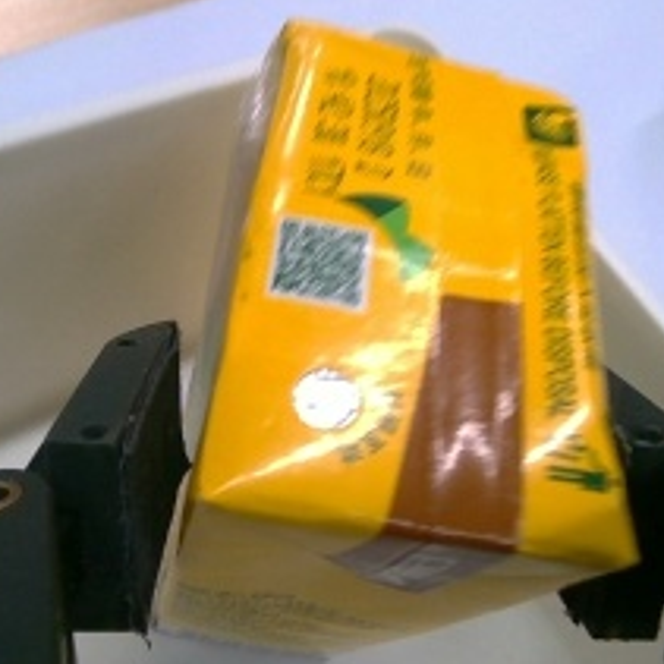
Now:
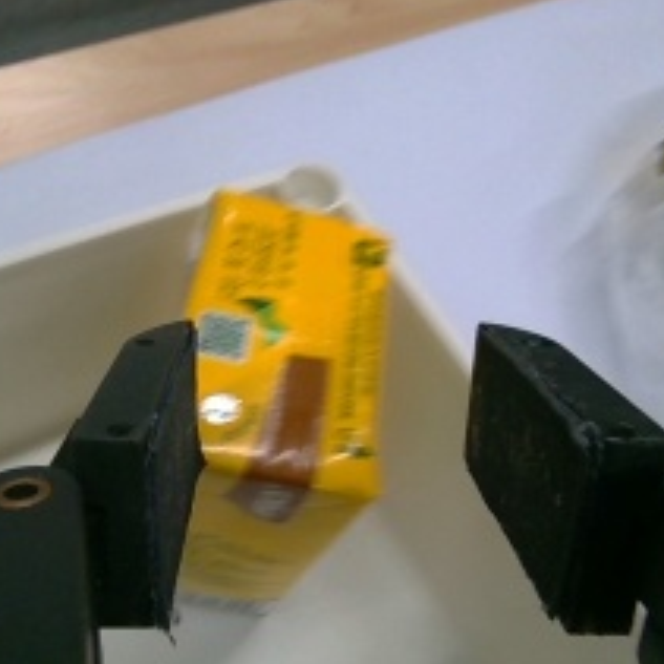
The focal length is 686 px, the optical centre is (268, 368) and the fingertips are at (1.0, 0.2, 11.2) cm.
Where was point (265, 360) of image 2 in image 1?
[400, 306]
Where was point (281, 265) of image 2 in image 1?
[411, 141]
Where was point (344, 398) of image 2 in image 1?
[549, 377]
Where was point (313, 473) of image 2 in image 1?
[512, 522]
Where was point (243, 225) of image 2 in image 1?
[340, 72]
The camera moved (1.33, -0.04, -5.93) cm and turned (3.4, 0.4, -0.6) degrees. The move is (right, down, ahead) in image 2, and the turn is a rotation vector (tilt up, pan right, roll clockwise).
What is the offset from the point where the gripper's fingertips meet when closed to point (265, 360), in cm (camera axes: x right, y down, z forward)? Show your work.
Match in image 1: (400, 306)
Lens distortion: small
Without the rotation = (400, 306) rotated by (-3.4, -0.4, 0.6) degrees = (395, 348)
Disparity in x = 395 - 265 = 130 px
Pixels from centre = 395 - 268 = 127 px
Depth = (focal length * move right - pixels from centre * move ahead) / disparity = (686 * 1.33 - 127 * (-5.93)) / 130 = (912.38 - (-753.11)) / 130 = 1665.49 / 130 = 12.8 cm
Right of the camera = (x - centre x) * depth / focal length = (265 - 268) * 12.8 / 686 = -0.1 cm
Down from the camera = (y - centre y) * depth / focal length = (360 - 368) * 12.8 / 686 = -0.1 cm
Offset = (right, down, depth) - fingertips = (-0.1, -0.1, 12.8) - (1.0, 0.2, 11.2) = (-1.1, -0.3, 1.6) cm
Between the fingers? no
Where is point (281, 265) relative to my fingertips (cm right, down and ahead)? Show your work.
Match in image 1: (411, 141)
Lens distortion: small
Without the rotation = (411, 141) rotated by (-3.4, -0.4, 0.6) degrees = (406, 187)
Disparity in x = 406 - 281 = 125 px
Pixels from centre = 406 - 268 = 138 px
Depth = (focal length * move right - pixels from centre * move ahead) / disparity = (686 * 1.33 - 138 * (-5.93)) / 125 = (912.38 - (-818.34)) / 125 = 1730.72 / 125 = 13.8 cm
Right of the camera = (x - centre x) * depth / focal length = (281 - 268) * 13.8 / 686 = 0.3 cm
Down from the camera = (y - centre y) * depth / focal length = (265 - 368) * 13.8 / 686 = -2.1 cm
Offset = (right, down, depth) - fingertips = (0.3, -2.1, 13.8) - (1.0, 0.2, 11.2) = (-0.7, -2.3, 2.6) cm
Between the fingers? no
